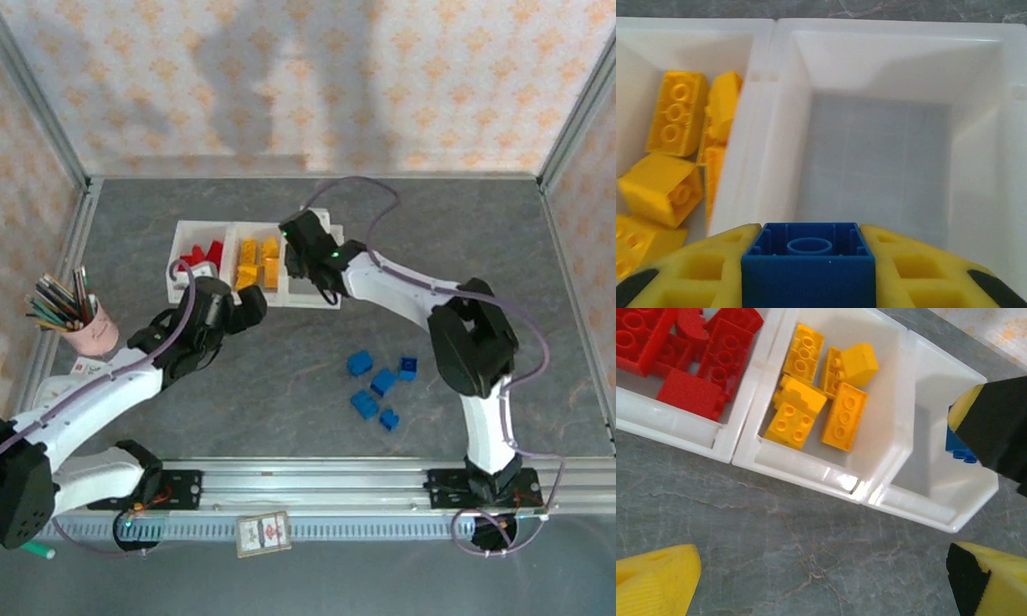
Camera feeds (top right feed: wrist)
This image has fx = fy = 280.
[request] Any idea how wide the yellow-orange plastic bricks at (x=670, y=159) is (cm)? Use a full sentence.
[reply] The width of the yellow-orange plastic bricks at (x=670, y=159) is 4.9 cm.
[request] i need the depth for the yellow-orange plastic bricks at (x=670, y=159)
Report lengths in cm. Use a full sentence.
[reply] As far as I can tell, the yellow-orange plastic bricks at (x=670, y=159) are 19.4 cm from the camera.
